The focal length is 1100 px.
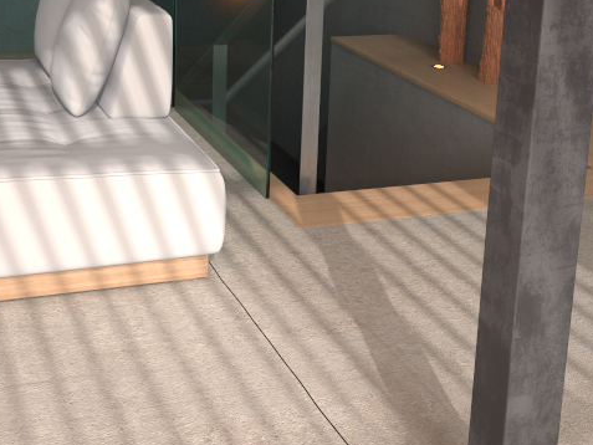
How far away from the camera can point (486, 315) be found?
2145 mm

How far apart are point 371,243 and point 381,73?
2924mm

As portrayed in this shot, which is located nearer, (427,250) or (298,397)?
(298,397)

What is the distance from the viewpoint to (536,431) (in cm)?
216

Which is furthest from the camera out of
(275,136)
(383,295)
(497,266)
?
(275,136)

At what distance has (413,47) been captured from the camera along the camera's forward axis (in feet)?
22.8

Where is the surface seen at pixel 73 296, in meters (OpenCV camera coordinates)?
(-0.67, 0.22, 3.32)

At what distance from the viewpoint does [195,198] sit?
3.30 meters

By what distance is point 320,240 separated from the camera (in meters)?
3.81

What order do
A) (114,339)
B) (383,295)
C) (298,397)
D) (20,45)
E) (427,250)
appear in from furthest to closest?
(20,45) → (427,250) → (383,295) → (114,339) → (298,397)

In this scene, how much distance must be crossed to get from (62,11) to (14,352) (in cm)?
160

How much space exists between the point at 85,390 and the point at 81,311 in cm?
46

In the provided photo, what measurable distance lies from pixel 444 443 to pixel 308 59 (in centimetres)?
191

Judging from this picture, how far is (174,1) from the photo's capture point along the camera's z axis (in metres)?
5.20

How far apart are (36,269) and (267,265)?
0.77m

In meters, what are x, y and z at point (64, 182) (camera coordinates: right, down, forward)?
(-0.67, -0.12, 3.14)

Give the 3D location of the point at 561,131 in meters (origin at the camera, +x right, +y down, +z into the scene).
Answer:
(0.47, -0.16, 1.95)

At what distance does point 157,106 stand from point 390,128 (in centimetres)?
293

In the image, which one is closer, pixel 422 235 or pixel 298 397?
pixel 298 397

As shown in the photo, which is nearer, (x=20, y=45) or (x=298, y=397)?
(x=298, y=397)

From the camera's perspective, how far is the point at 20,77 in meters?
4.24

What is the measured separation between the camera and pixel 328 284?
11.4 ft

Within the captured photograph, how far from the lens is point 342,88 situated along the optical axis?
280 inches
